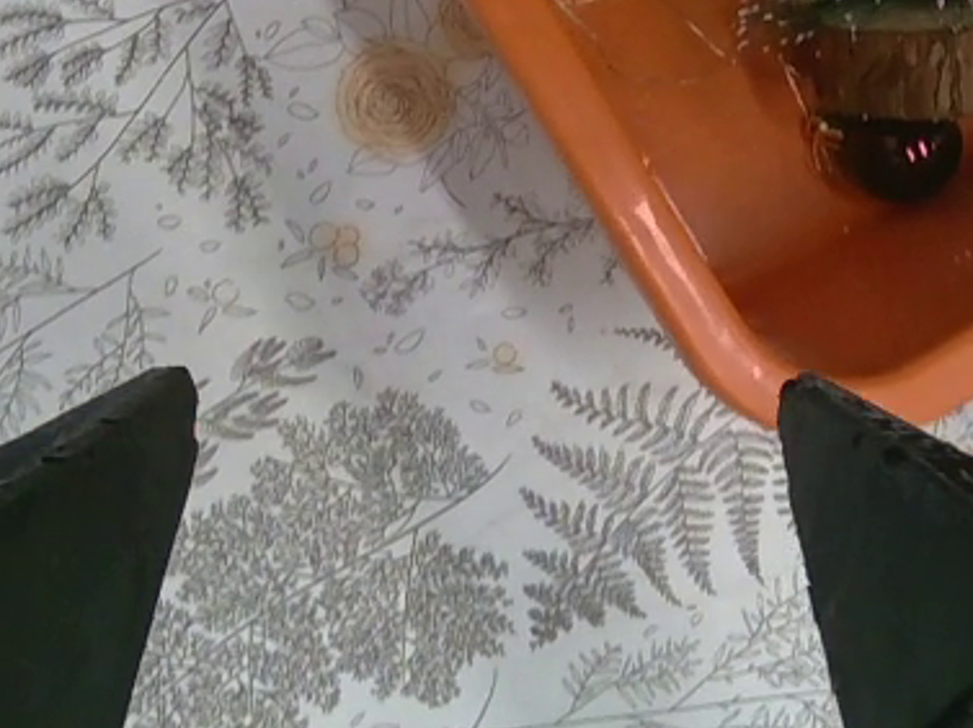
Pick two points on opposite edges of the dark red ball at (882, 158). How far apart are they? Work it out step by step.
True size ~ 4.5 cm
Edge pixels: (817, 155), (959, 163)
Size in pixels = sqrt((959 - 817)**2 + (163 - 155)**2) = 142 px
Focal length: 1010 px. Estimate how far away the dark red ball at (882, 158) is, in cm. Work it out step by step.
Depth = focal length * true size / size in pixels = 1010 * 4.5 / 142 = 32.0 cm
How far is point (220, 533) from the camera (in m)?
0.33
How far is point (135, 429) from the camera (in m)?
0.12
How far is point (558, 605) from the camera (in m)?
0.34
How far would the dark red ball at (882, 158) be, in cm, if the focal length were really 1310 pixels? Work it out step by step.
Depth = focal length * true size / size in pixels = 1310 * 4.5 / 142 = 41.5 cm
